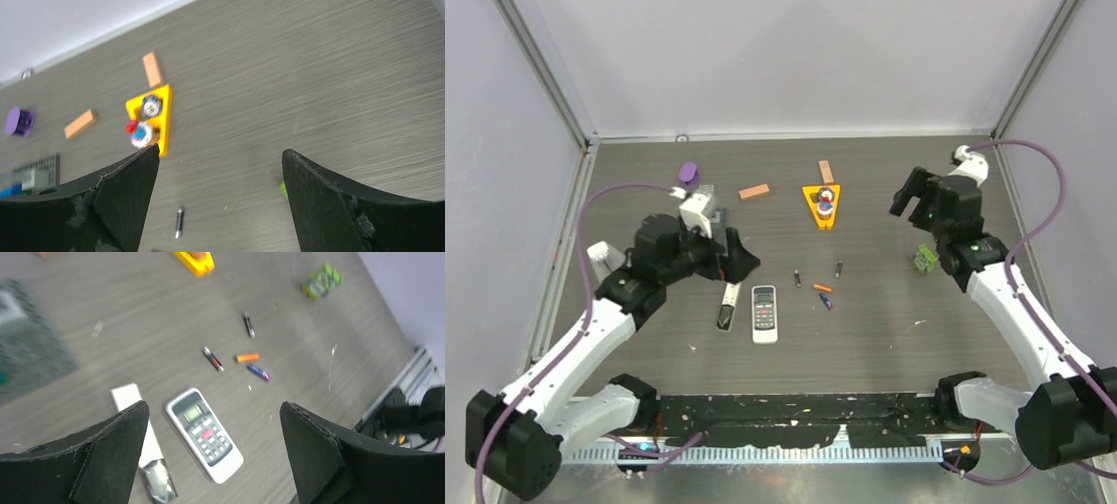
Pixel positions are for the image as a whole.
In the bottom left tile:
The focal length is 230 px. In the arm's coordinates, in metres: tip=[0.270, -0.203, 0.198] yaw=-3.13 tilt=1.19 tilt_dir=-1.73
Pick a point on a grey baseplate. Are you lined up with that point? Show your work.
Grey baseplate: at (26, 341)
Going straight down, the gripper lands at: (167, 425)
Offset right in the picture ≈ -0.171 m
Offset up in the picture ≈ 0.090 m
Picture right, in the arm's axes = (cos(yaw), sin(yaw)) = (cos(-3.13), sin(-3.13)) = (-1.000, -0.012)
Picture up, in the arm's axes = (-sin(yaw), cos(yaw)) = (0.012, -1.000)
Move = offset right × picture right + offset up × picture up = -0.171 × (-1.000, -0.012) + 0.090 × (0.012, -1.000) = (0.172, -0.088) m
Goal = tip + move = (0.270, -0.203) + (0.172, -0.088) = (0.442, -0.291) m
Distance to move = √(0.172² + (-0.088)²) = 0.193 m
Lined up (within 0.02 m)? 0.193 ≥ 0.02, so no
